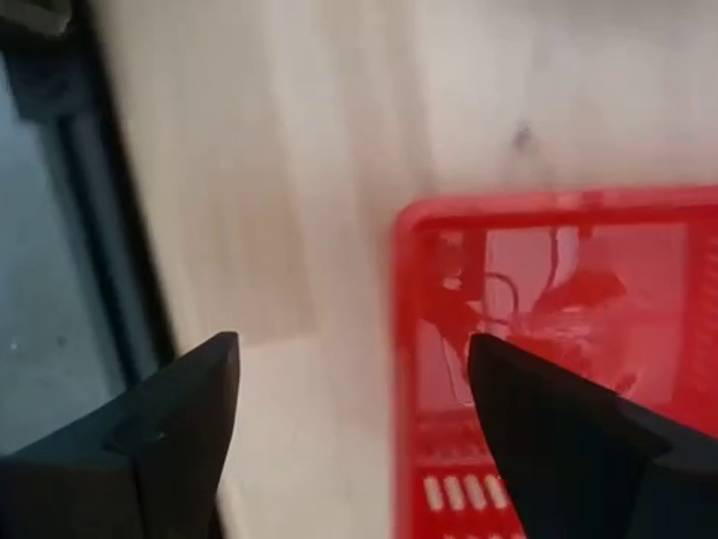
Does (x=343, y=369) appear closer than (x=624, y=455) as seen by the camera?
No

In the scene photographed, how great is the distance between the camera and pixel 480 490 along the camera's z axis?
17.2 cm

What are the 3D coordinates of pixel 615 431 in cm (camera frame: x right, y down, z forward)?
(3.4, 2.1, 6.7)

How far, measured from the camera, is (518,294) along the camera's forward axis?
16.7cm

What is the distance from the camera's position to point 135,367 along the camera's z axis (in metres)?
0.162

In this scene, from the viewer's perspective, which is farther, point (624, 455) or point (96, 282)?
point (96, 282)

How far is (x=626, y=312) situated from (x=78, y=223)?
185mm

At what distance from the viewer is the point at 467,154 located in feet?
0.520

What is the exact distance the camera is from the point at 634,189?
0.534ft

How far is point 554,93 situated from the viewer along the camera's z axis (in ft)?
0.514

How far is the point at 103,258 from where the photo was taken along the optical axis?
0.154 m

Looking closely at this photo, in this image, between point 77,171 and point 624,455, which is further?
point 77,171

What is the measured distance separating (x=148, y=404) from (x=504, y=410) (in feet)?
0.207

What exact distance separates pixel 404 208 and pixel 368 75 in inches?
1.69

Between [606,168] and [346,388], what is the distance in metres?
0.113

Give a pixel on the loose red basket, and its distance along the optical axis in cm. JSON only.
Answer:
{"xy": [584, 330], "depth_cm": 17.1}

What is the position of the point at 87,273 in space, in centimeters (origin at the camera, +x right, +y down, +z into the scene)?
(-9.1, 0.1, 15.5)

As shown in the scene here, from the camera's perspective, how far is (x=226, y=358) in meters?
0.086
